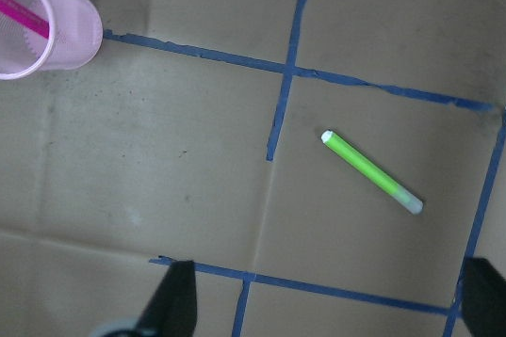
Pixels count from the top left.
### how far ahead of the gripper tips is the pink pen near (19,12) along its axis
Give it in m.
About 0.24 m.

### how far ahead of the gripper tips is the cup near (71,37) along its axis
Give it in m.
About 0.24 m.

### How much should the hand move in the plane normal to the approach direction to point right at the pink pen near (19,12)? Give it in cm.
Shift 26 cm left and 12 cm up.

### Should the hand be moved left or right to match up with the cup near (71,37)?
left

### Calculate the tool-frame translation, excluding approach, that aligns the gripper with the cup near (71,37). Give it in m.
It's 0.21 m left and 0.10 m up in the gripper's frame.

